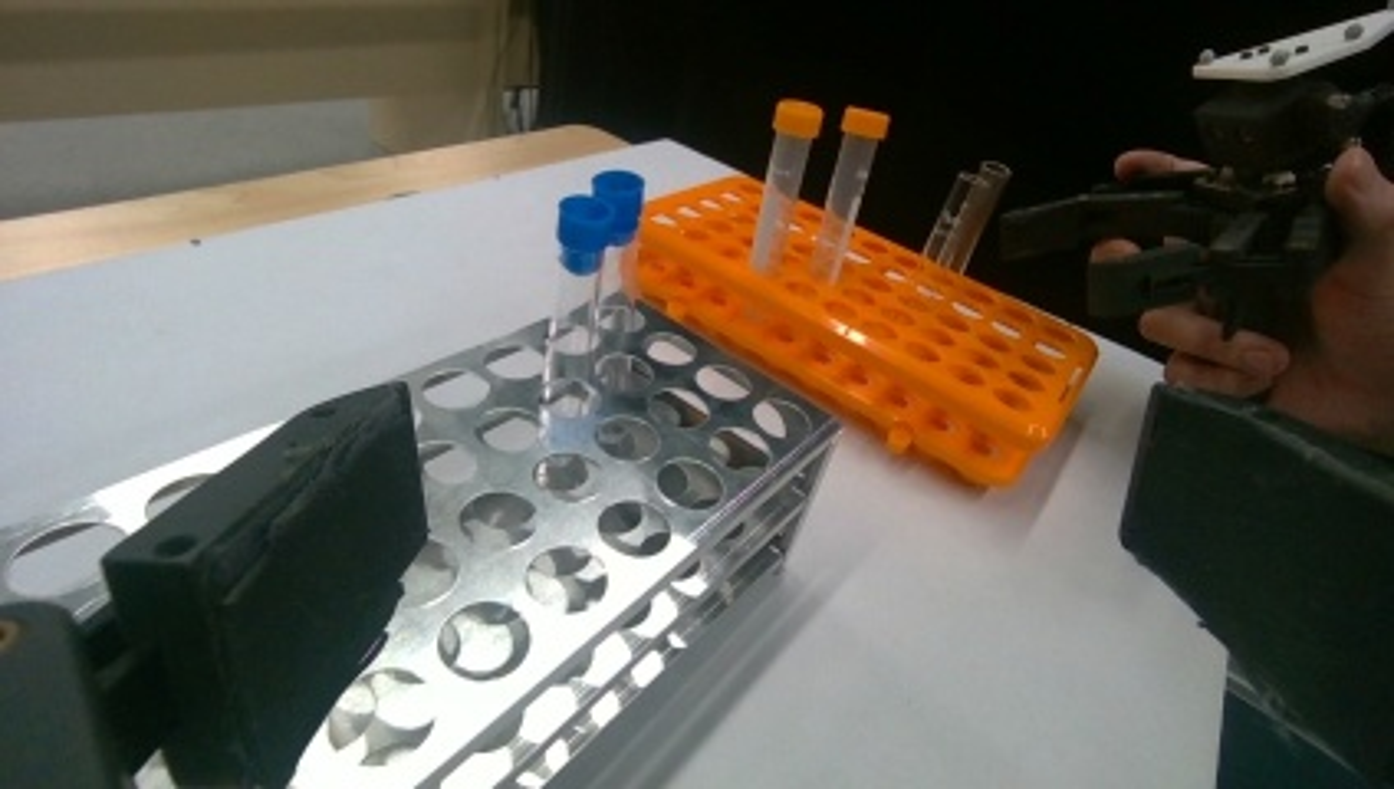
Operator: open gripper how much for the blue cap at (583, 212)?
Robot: 1.5 centimetres
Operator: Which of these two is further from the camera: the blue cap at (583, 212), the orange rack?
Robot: The orange rack
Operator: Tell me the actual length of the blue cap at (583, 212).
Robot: 2.2 centimetres
